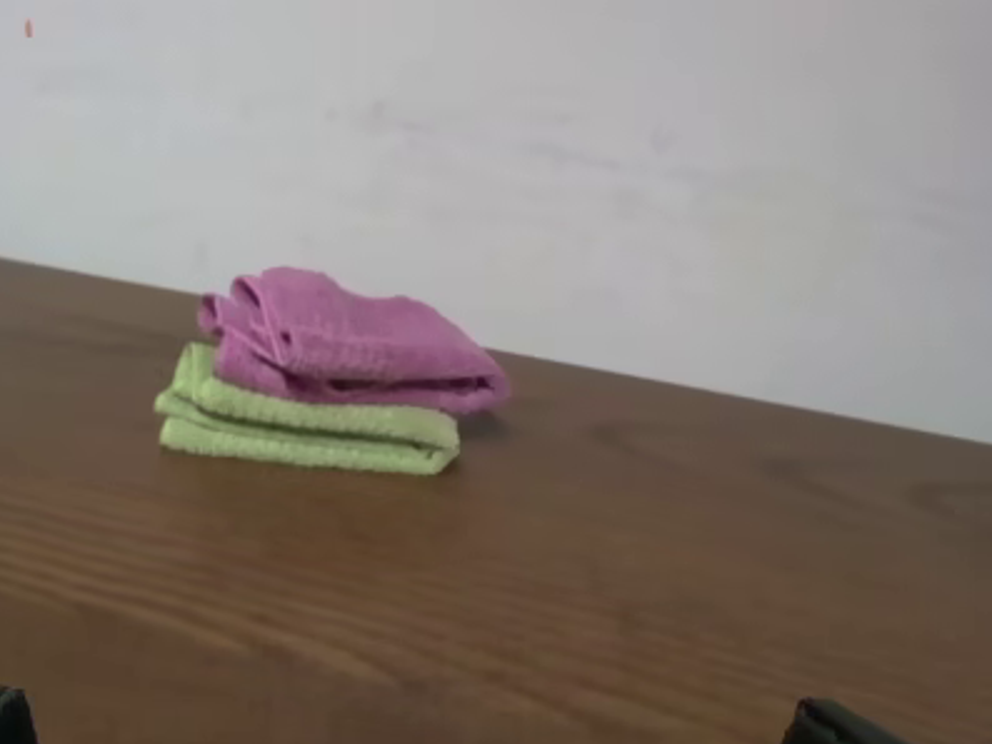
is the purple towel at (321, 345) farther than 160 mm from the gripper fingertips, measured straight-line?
Yes

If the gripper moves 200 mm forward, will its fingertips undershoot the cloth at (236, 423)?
Yes

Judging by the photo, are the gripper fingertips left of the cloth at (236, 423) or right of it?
right

